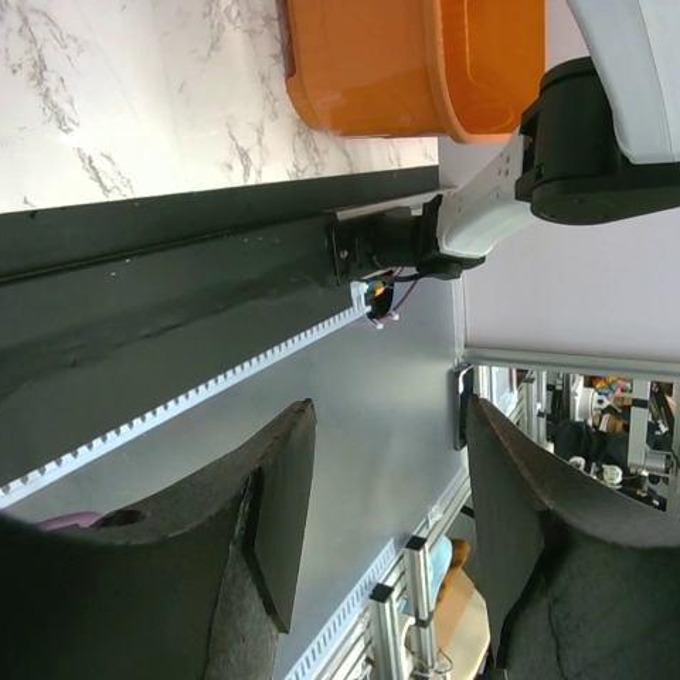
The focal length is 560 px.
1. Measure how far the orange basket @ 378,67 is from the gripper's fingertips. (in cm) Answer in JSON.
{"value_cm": 40.6}
